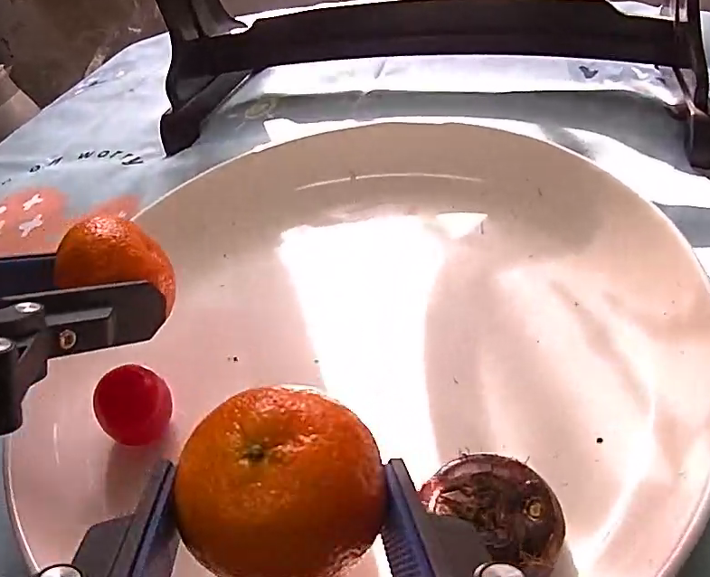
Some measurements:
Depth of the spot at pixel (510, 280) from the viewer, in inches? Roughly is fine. About 8 inches.
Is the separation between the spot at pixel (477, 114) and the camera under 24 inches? yes
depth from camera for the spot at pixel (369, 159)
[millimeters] About 272 millimeters.
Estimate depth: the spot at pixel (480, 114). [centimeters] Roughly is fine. I'd estimate 32 centimeters.
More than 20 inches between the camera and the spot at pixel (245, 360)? no
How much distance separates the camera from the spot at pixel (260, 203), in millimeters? About 271 millimeters.
